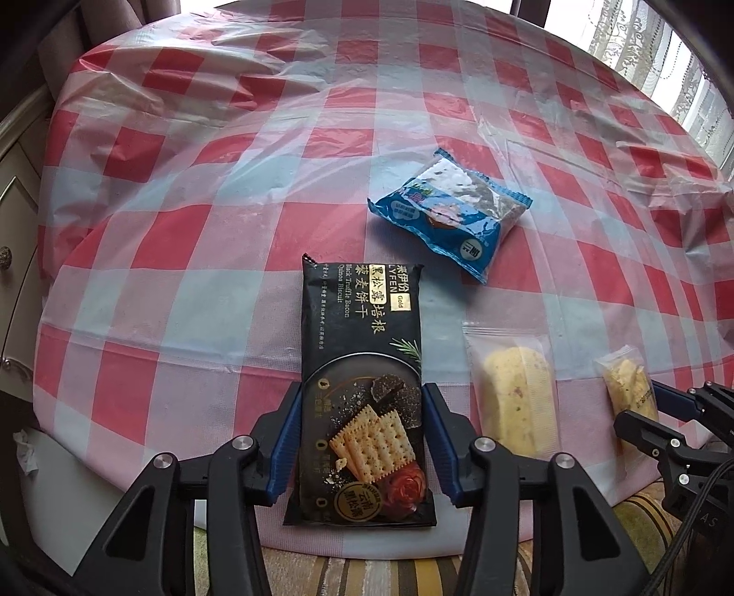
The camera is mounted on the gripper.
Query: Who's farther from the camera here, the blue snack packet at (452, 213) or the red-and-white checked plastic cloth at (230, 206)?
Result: The red-and-white checked plastic cloth
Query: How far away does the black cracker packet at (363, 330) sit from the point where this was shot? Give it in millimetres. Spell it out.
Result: One hundred twenty-one millimetres
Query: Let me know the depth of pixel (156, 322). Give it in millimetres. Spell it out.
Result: One hundred thirty-eight millimetres
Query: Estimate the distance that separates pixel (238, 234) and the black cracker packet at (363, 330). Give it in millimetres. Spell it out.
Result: One hundred eight millimetres
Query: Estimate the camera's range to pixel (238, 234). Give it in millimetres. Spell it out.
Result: One hundred sixty-four millimetres
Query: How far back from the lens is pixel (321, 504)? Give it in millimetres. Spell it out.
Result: Ninety-three millimetres
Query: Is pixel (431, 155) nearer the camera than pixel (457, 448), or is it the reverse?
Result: Pixel (457, 448)
